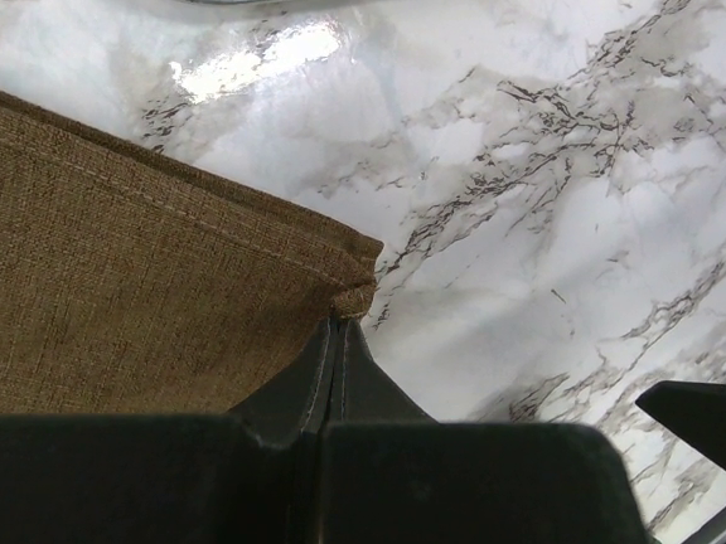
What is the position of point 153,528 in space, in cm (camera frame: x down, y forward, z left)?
(1.5, 2.9, 1.3)

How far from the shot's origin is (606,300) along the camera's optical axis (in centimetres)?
25.8

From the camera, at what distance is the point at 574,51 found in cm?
20.8

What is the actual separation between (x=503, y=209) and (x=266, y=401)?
0.527 ft

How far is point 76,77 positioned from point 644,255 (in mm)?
266

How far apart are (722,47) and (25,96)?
0.982 ft

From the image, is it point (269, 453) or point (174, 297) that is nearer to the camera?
point (269, 453)

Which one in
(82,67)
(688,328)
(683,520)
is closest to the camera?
(82,67)

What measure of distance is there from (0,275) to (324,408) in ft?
0.431

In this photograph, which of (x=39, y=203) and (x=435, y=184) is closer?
(x=39, y=203)

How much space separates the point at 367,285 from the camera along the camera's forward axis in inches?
7.47

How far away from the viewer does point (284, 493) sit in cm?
5.2

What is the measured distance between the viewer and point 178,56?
151 mm

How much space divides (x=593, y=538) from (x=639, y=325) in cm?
28.4

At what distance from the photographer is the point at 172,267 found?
16.8cm

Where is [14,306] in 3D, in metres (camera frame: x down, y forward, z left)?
(0.011, 0.158, 0.113)

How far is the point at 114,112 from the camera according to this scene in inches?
5.84

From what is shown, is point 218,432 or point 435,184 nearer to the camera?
point 218,432

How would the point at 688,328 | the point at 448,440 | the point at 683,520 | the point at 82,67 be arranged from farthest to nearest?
1. the point at 683,520
2. the point at 688,328
3. the point at 82,67
4. the point at 448,440

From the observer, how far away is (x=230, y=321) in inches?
7.17

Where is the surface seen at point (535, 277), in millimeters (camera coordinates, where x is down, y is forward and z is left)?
(3, 234, -82)

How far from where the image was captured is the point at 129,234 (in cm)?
16.1

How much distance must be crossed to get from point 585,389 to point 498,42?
7.39 inches
